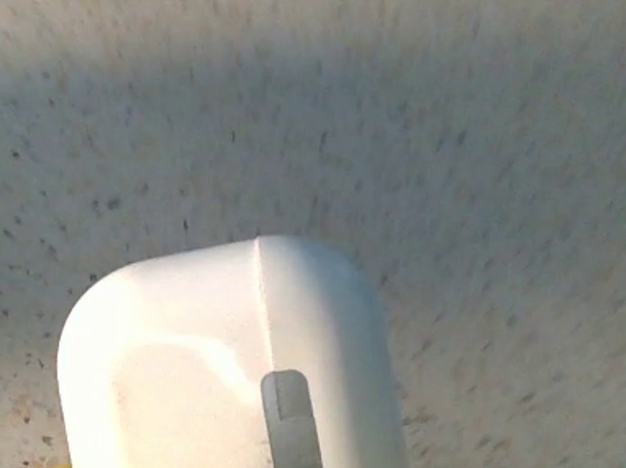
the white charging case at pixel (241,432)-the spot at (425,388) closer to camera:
white charging case at pixel (241,432)
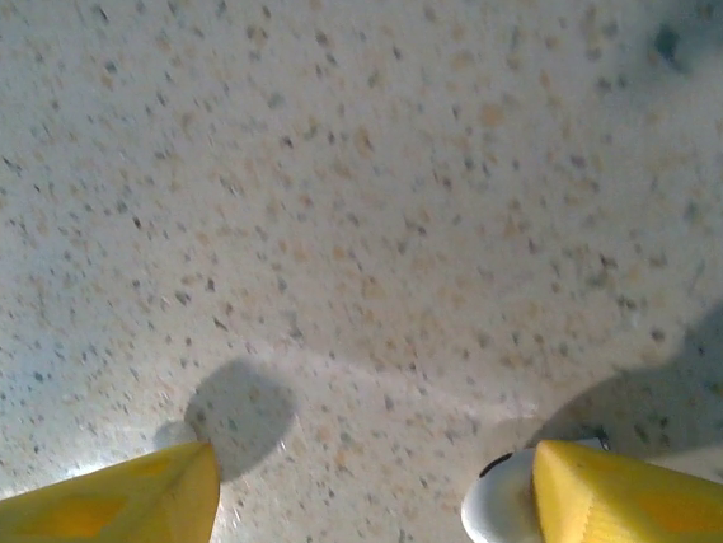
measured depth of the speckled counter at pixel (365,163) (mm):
97
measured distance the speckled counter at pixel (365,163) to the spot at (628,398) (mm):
66
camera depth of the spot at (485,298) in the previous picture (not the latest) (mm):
238
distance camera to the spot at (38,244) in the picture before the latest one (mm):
212
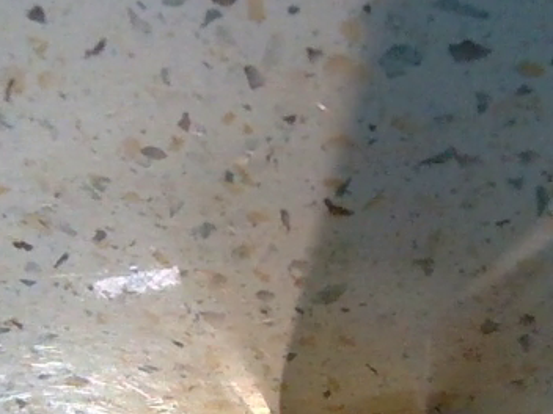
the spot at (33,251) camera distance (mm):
81
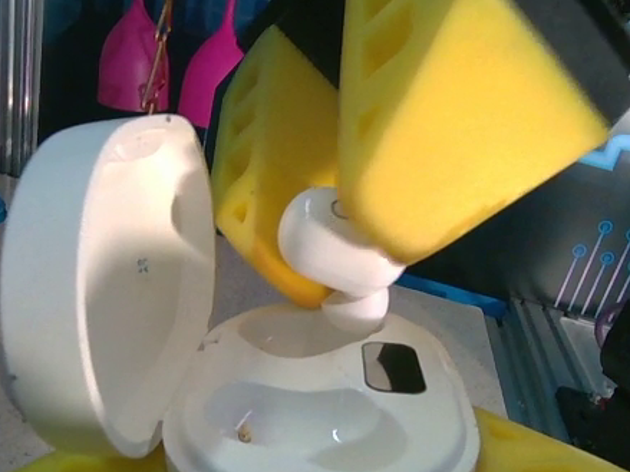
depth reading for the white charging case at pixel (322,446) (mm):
65
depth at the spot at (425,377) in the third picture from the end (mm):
105
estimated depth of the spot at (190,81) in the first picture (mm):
259
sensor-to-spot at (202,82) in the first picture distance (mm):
259
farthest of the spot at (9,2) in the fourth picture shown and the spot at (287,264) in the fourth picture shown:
spot at (9,2) in the fourth picture shown
